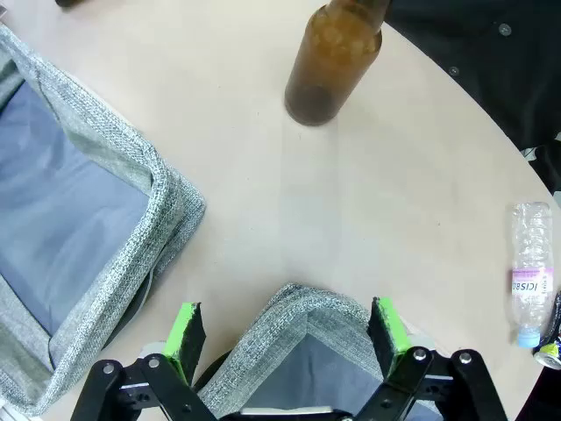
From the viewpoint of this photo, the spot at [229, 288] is 257 mm away.
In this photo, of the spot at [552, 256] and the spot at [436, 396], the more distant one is the spot at [552, 256].
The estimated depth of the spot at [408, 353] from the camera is 95 mm.
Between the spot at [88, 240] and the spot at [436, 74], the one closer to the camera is the spot at [88, 240].
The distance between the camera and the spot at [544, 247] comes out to 325 mm.
